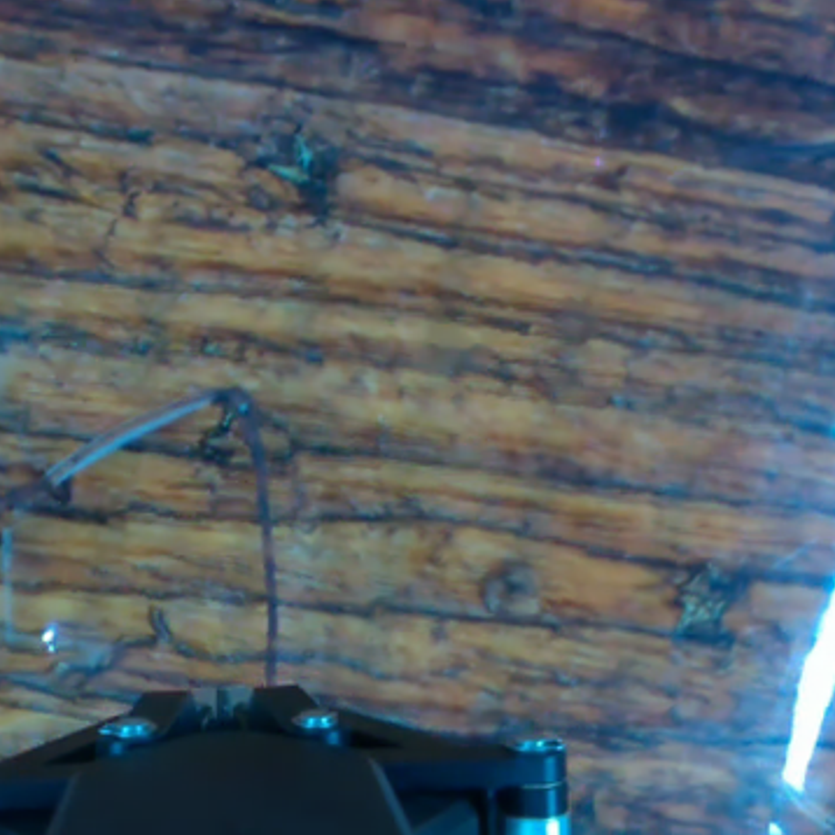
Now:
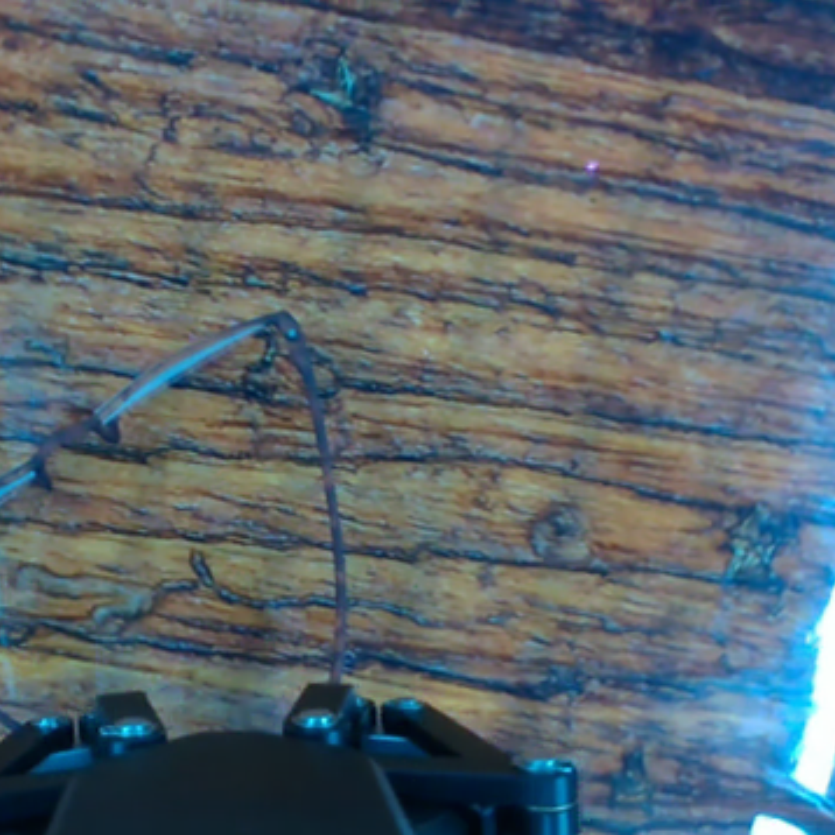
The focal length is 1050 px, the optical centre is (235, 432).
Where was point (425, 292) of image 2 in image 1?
[381, 360]
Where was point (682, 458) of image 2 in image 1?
[633, 518]
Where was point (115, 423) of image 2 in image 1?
[67, 484]
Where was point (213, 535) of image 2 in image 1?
[172, 593]
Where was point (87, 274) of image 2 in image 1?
[48, 344]
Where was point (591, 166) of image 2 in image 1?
[545, 237]
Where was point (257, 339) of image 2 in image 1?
[214, 406]
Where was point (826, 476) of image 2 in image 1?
[777, 536]
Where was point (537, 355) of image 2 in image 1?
[490, 421]
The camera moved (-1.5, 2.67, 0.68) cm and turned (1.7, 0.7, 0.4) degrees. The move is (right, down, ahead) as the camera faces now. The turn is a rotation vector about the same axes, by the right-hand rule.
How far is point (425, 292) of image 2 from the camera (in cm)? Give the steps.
In image 1: (381, 360)
Lens distortion: small
With the camera's turn undone = (381, 360) rotated by (-1.7, -0.7, -0.4) degrees = (367, 390)
Shift in y = 390 - 292 = 98 px
Pixels from centre = 390 - 432 = -42 px
Depth = (focal length * move down - pixels from centre * move ahead) / shift = (1050 * 2.67 - (-42) * 0.68) / 98 = (2803.5 - (-28.56)) / 98 = 2832.06 / 98 = 28.9 cm
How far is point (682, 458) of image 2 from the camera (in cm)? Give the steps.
In image 1: (633, 518)
Lens distortion: small
With the camera's turn undone = (633, 518) rotated by (-1.7, -0.7, -0.4) degrees = (620, 546)
Shift in y = 546 - 458 = 88 px
Pixels from centre = 546 - 432 = 114 px
Depth = (focal length * move down - pixels from centre * move ahead) / shift = (1050 * 2.67 - 114 * 0.68) / 88 = (2803.5 - 77.52) / 88 = 2725.98 / 88 = 31.0 cm
